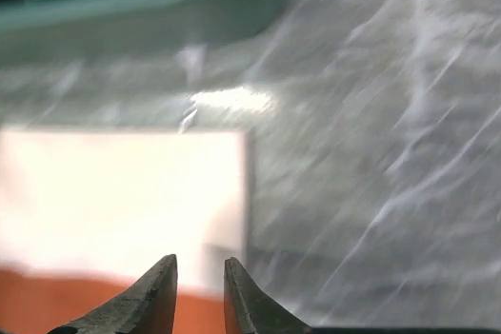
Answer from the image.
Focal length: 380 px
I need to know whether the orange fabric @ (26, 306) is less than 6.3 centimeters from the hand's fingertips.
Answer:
no
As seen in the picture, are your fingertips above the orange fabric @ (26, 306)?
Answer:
yes
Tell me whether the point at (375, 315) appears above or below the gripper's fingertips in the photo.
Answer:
below
